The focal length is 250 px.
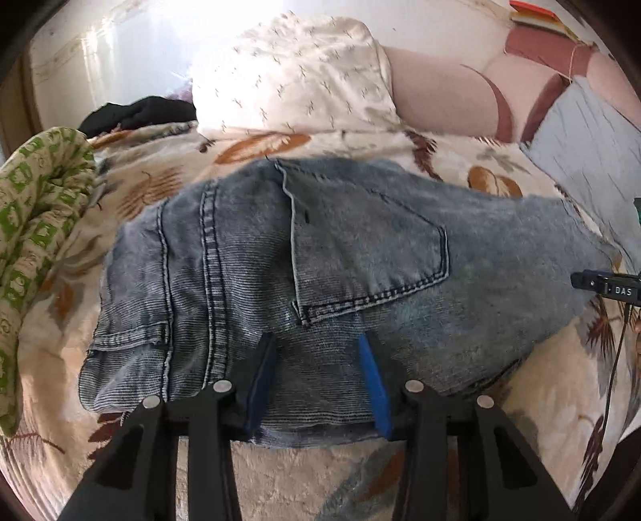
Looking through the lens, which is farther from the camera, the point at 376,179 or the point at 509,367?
the point at 376,179

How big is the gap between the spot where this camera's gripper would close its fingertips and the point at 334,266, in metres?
0.041

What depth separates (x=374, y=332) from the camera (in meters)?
0.113

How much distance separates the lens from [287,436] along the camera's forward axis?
0.317 ft

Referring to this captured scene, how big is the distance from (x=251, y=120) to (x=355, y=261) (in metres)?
0.353

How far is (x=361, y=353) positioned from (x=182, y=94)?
0.627 meters

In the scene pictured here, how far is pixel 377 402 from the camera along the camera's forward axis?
76 mm

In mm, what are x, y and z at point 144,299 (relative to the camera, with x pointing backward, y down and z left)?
(-113, 13, 97)

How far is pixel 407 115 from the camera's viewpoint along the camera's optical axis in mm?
445

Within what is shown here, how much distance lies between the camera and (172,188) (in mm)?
269

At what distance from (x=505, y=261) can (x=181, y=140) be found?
0.525 metres

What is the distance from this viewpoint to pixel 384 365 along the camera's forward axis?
0.289 ft

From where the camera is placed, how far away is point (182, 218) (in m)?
0.135

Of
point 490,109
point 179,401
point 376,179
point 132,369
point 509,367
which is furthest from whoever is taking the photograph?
point 490,109

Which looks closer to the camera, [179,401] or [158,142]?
[179,401]

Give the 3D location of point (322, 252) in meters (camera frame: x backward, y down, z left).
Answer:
(-0.133, -0.013, -0.003)

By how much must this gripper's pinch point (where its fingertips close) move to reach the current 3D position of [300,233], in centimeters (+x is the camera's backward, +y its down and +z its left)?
(-0.3, -5.8, 0.8)

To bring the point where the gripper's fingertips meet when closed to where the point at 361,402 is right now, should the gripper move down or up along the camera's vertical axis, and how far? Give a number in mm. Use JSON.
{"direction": "down", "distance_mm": 22}

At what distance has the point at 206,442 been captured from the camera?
4.8 centimetres

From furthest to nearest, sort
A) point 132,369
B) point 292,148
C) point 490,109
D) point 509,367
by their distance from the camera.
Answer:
point 490,109 > point 292,148 > point 509,367 > point 132,369

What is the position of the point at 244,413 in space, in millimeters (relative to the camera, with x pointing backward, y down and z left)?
(-64, 42, 22)

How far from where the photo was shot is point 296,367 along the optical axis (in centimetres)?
10.7

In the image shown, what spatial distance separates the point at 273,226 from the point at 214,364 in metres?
0.079

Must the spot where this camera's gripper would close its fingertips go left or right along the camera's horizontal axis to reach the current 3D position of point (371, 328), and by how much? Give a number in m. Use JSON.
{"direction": "right", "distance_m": 0.028}

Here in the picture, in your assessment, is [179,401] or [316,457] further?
[316,457]

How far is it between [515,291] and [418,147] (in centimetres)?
30.5

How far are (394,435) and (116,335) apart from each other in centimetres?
14.6
